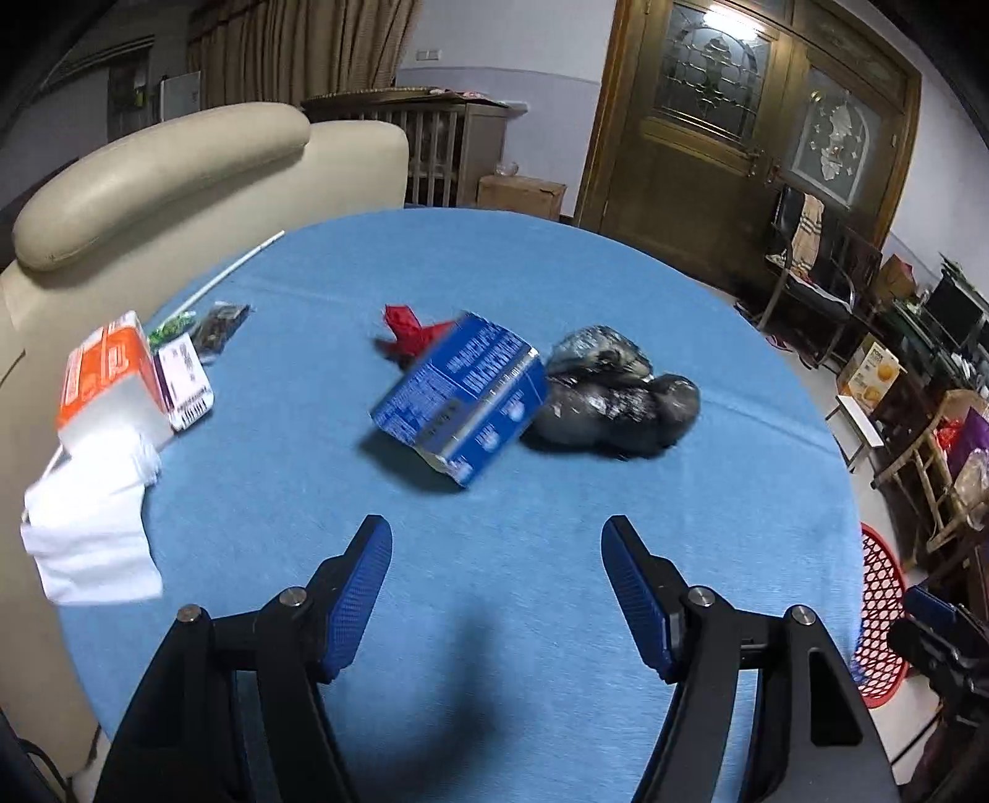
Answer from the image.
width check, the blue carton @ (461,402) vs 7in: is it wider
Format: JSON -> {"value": false}
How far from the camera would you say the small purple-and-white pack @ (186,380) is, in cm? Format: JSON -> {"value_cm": 23.9}
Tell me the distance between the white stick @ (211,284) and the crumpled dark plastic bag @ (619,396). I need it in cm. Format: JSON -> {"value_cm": 50.5}
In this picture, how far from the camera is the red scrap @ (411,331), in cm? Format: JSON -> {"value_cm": 28.7}
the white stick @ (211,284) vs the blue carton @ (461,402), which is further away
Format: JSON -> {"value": "white stick"}
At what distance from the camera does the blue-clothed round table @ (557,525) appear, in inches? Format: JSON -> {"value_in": 8.7}
